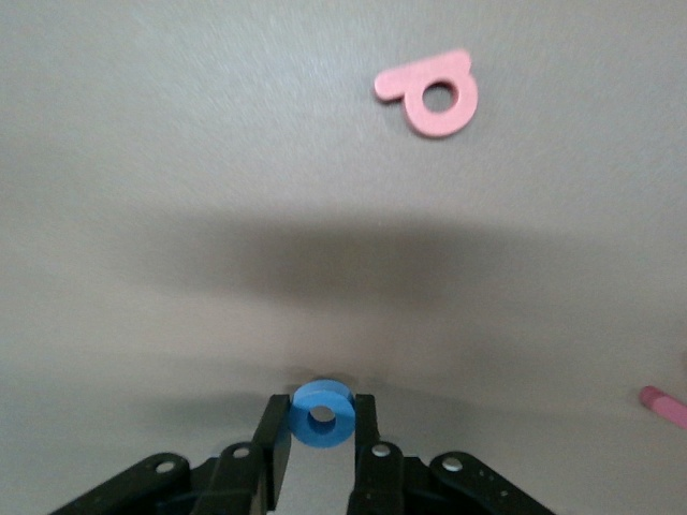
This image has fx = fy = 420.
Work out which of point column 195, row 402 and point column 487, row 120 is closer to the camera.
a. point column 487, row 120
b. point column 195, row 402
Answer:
a
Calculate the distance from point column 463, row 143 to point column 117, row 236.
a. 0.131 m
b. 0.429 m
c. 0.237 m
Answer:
a
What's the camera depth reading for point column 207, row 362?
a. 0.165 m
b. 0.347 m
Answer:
a
